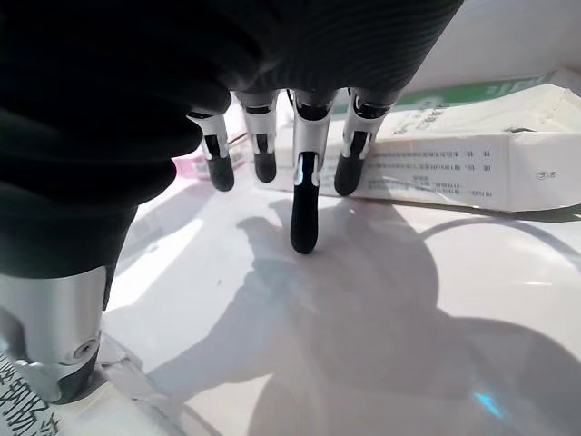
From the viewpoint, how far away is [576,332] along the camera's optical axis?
8.6 cm

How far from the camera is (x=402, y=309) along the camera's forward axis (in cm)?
10.7

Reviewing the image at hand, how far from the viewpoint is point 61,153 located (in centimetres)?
4.5

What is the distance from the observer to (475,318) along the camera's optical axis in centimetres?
9.7

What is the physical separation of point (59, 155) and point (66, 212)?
0.01 meters

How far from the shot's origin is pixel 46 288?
0.06 meters

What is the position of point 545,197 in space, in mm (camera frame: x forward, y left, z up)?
(116, -108, 10)

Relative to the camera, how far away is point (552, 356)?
0.08 m

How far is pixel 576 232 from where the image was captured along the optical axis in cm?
11.0

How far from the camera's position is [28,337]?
0.07 meters

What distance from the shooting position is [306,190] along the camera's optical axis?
0.400 ft

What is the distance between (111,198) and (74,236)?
0.038 feet

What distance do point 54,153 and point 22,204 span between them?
0.01m

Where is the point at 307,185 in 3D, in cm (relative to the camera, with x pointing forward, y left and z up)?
(12.1, -0.9, 1.5)

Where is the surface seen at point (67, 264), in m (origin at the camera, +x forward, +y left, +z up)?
(0.059, 0.046, -0.009)
